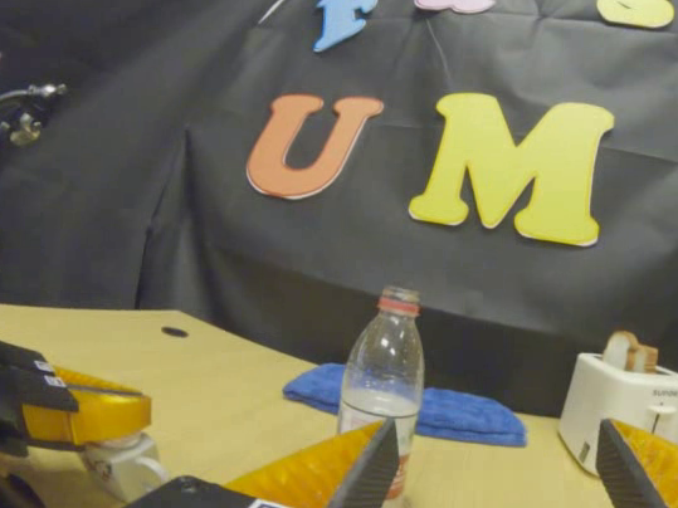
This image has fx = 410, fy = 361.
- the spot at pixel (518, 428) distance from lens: 497 mm
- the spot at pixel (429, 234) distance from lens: 732 mm
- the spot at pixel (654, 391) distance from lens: 318 mm
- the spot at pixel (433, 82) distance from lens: 821 mm
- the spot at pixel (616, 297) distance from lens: 528 mm
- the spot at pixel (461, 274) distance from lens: 685 mm
